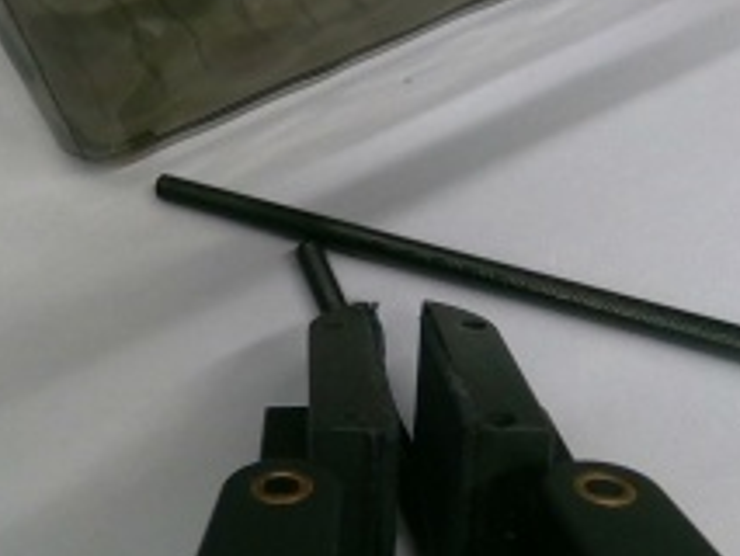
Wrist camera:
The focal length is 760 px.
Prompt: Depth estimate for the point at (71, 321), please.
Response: From where the picture was taken, the point at (71, 321) is about 0.120 m away.

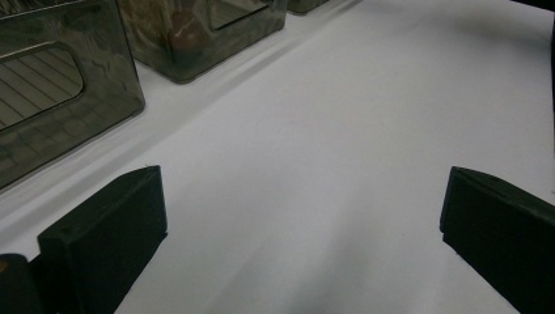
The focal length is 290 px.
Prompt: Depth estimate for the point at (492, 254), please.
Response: From where the picture was taken, the point at (492, 254) is about 0.071 m away.

